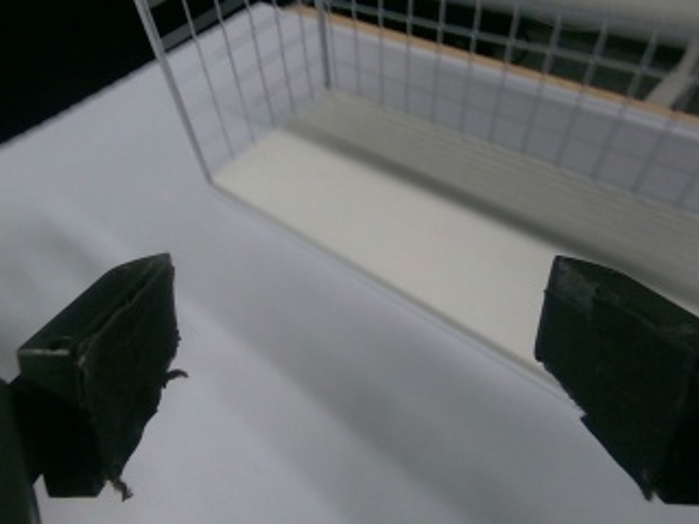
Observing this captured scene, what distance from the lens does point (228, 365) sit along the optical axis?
282mm

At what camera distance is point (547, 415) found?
25.5cm

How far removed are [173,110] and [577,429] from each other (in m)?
0.427

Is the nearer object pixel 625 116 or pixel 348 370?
pixel 348 370

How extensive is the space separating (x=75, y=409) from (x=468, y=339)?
248mm

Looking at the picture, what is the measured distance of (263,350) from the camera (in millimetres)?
287

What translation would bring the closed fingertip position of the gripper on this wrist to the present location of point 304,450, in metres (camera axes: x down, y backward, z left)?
(0.093, -0.136, 0.023)

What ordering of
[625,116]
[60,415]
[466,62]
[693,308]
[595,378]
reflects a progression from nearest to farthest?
[60,415], [595,378], [693,308], [625,116], [466,62]

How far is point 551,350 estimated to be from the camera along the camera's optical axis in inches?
3.71

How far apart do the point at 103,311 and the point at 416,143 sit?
337 mm

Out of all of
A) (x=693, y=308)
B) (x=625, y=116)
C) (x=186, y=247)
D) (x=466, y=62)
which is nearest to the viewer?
(x=693, y=308)

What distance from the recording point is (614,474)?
23.6cm

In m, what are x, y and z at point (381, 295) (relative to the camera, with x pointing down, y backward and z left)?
(0.022, -0.307, -0.020)

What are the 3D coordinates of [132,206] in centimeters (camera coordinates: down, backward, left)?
(-4.6, -37.5, 17.8)

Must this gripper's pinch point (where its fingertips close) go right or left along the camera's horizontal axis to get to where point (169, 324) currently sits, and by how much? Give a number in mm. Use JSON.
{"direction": "left", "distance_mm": 33}

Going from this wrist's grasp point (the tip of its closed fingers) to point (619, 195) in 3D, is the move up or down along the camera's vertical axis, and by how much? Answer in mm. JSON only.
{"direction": "up", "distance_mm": 51}

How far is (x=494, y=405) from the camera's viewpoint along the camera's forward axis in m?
0.260

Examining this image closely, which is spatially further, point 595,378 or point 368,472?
point 368,472

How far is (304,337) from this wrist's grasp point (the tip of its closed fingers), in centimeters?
18.5

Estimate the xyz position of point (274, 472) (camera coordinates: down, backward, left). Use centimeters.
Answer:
(10.9, -24.2, 3.9)

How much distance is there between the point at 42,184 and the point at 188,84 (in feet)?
0.589

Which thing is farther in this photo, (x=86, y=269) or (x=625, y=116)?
(x=625, y=116)

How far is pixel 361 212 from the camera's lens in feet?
1.104

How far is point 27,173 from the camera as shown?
0.413 meters

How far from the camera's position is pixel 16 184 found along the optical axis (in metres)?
0.404

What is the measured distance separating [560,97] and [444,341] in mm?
264

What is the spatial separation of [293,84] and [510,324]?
1.052ft
